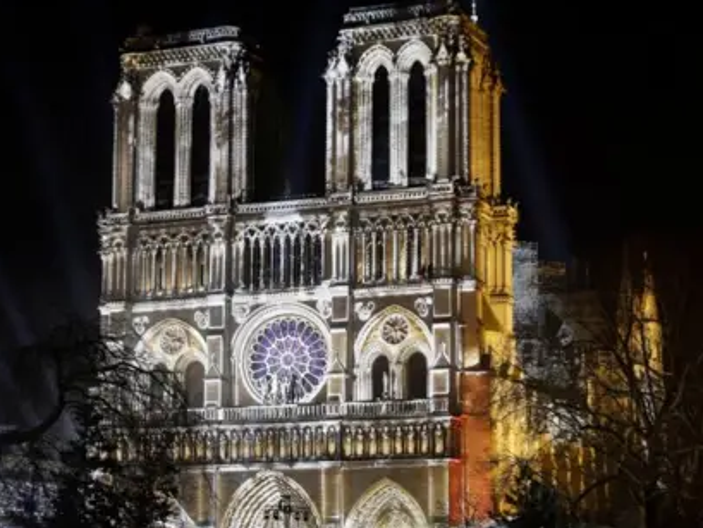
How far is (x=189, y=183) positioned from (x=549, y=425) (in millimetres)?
20053

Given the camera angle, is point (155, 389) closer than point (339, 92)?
Yes

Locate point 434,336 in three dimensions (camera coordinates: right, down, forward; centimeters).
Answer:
(319, 280, 6940)

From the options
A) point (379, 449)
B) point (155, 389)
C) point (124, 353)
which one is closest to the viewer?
point (124, 353)

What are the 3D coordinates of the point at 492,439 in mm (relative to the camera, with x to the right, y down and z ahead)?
(5438, 6769, 69236)

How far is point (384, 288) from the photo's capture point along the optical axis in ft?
232

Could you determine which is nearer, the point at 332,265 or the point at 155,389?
the point at 155,389

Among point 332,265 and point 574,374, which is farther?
point 332,265

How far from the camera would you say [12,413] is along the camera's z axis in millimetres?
40142

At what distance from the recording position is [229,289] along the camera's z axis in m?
73.2

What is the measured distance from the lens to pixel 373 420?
69829mm

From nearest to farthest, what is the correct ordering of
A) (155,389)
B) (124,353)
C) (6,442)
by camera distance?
1. (6,442)
2. (124,353)
3. (155,389)

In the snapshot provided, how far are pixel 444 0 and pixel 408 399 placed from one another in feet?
52.6

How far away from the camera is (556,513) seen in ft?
135

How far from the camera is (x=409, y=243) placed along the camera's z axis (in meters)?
70.8

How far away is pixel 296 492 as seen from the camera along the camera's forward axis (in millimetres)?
71042

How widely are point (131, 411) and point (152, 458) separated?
3.31m

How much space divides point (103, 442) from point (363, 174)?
3484 cm

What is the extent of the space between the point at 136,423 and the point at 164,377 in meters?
4.21

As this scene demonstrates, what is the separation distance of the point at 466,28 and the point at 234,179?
11.4 m

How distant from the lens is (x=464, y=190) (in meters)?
69.7

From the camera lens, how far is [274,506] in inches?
2813

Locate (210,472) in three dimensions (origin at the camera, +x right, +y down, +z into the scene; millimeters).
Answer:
(-5701, 8416, 72172)
